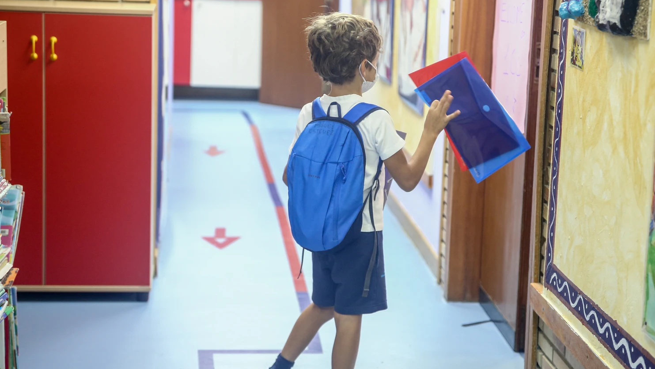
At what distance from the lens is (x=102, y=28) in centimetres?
371

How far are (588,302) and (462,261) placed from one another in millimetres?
1908

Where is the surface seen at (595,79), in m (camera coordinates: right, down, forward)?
(0.68, -0.27, 2.20)

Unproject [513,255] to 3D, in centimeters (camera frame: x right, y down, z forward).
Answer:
(79, 30, 372)

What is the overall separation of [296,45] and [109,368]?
6587 mm

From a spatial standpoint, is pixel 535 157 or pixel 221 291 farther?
pixel 221 291

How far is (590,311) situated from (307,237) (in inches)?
34.0

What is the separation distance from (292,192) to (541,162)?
76cm

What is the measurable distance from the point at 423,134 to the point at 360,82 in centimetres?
28

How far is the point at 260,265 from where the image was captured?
462 centimetres

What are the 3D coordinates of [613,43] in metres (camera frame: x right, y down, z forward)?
(0.68, -0.34, 2.07)

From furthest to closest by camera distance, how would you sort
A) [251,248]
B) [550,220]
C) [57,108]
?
[251,248], [57,108], [550,220]

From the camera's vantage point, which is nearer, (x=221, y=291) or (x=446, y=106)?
(x=446, y=106)

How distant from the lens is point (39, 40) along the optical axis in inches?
145

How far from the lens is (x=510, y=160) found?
2.52 m

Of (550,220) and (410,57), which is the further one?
(410,57)

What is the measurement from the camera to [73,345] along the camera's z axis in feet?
11.6

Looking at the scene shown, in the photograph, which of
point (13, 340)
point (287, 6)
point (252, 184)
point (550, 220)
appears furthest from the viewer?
point (287, 6)

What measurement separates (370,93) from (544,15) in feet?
13.3

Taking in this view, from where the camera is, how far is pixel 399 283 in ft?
14.5

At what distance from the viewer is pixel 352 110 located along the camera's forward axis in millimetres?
2622

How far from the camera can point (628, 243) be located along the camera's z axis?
2032 millimetres

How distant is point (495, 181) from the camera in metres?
3.96
